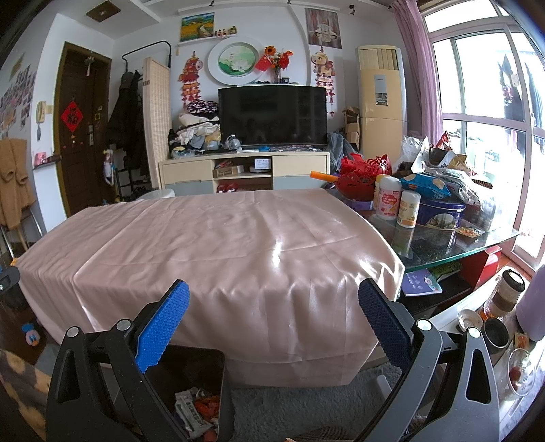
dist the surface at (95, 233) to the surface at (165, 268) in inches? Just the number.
13.7
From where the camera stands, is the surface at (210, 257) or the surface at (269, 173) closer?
surface at (210, 257)
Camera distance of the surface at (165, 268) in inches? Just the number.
12.0
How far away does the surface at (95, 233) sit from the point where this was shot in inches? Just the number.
17.0
